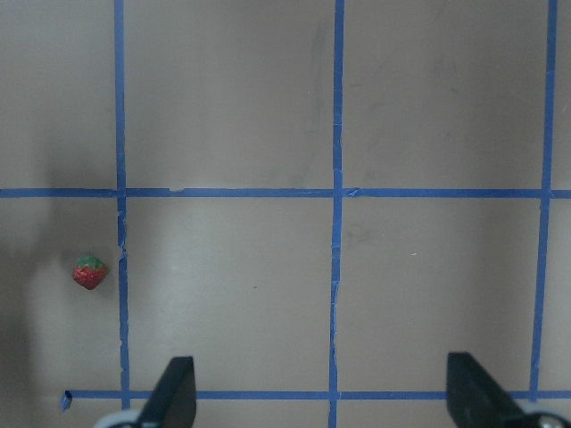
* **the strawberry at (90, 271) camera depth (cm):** 44.3
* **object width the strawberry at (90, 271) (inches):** 1.3
